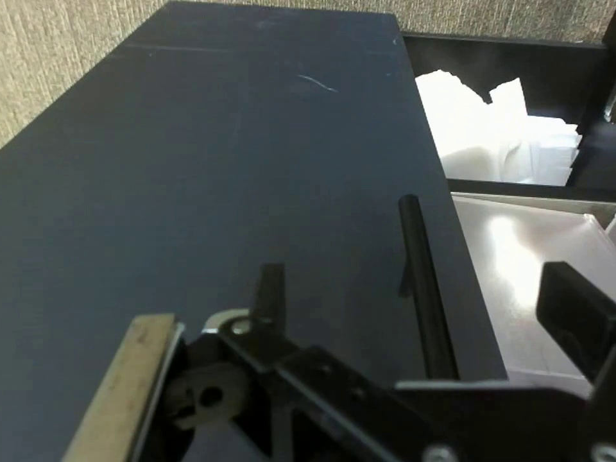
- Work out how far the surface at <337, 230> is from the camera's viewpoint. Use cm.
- About 26 centimetres.
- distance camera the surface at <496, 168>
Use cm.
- Approximately 62 centimetres.
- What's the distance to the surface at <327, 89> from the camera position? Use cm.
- Roughly 41 centimetres from the viewpoint.
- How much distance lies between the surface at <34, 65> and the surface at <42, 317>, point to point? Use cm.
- Close to 75 centimetres.
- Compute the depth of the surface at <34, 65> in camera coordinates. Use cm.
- That's 80 centimetres.
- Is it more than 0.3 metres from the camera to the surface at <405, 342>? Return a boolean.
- False
